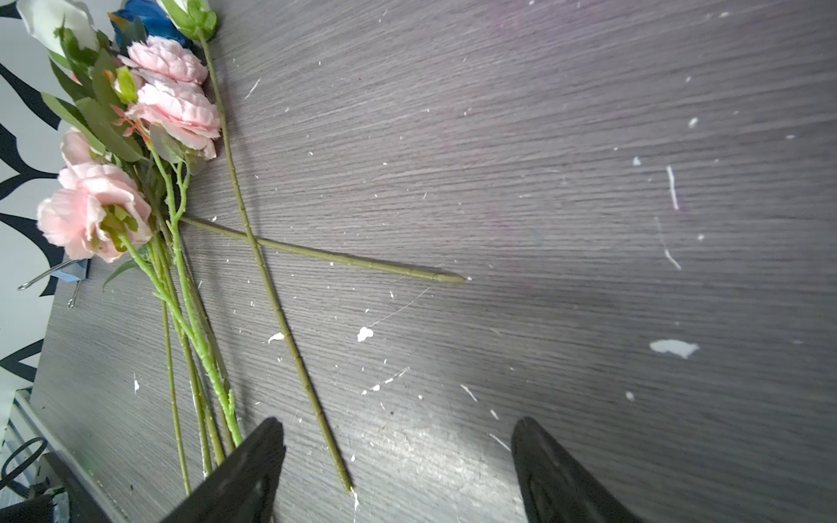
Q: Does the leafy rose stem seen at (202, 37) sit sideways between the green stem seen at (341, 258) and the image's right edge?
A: no
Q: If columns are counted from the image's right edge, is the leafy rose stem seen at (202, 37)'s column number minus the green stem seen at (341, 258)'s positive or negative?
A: positive
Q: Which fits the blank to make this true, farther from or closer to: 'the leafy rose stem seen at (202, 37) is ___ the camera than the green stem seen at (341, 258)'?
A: farther from
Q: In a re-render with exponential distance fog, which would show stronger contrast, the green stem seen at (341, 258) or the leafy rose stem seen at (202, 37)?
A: the green stem
